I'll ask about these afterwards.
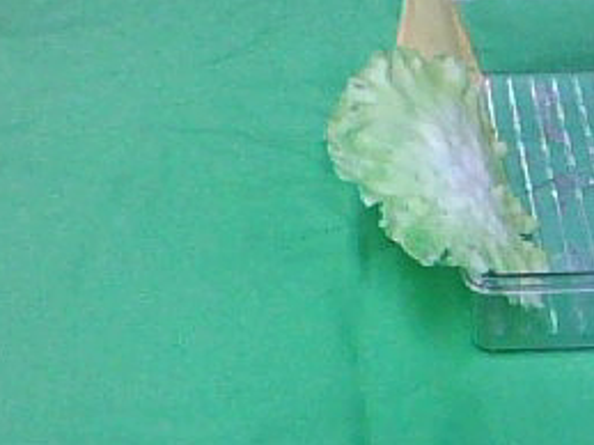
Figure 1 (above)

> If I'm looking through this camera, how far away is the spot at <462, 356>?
approximately 17.5 inches
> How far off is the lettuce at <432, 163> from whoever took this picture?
approximately 17.1 inches
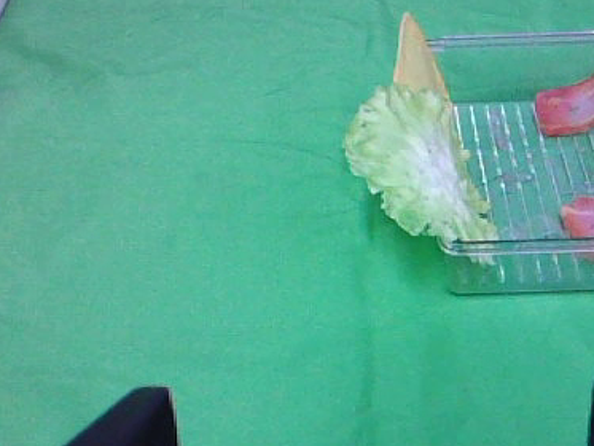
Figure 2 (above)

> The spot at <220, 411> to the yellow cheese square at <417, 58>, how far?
approximately 9.5 inches
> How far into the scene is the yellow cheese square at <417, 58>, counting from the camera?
approximately 19.0 inches
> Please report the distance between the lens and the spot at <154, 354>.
approximately 17.2 inches
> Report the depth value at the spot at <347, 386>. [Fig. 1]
approximately 17.3 inches
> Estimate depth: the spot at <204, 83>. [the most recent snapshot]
approximately 23.6 inches
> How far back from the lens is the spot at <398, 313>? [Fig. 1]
approximately 18.2 inches
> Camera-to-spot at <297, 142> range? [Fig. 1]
approximately 21.2 inches
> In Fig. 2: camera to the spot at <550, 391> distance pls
approximately 15.7 inches
